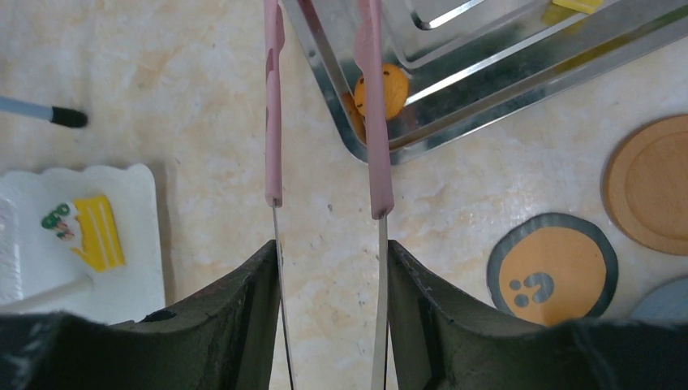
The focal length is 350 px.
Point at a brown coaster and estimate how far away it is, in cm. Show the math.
Position in the image: (652, 184)
Edge pixels: (645, 126), (645, 246)
Apparent size = 246 − 126 = 120 px
True size ≈ 7.9 cm
Distance = focal length × true size / apparent size = 350 × 7.9 / 120 = 23.0 cm
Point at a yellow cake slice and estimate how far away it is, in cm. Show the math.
Position in the image: (96, 231)
Edge pixels: (84, 198), (101, 271)
Apparent size = √((101 − 84)² + (271 − 198)²) = 75 px
True size ≈ 7.2 cm
Distance = focal length × true size / apparent size = 350 × 7.2 / 75 = 33.6 cm
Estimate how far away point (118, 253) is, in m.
0.348
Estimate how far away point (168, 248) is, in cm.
34.1
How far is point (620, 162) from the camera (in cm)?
23.0
